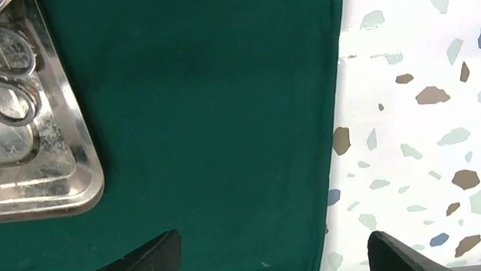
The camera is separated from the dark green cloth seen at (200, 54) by 22 centimeters.
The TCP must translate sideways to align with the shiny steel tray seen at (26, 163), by 16 centimeters left.
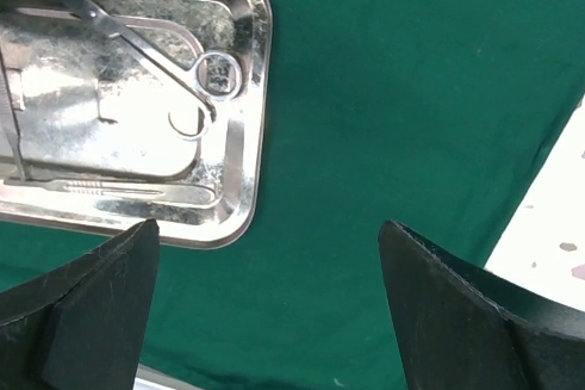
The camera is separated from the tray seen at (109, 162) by 28 centimeters.
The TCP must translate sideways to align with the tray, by 10 centimeters left.
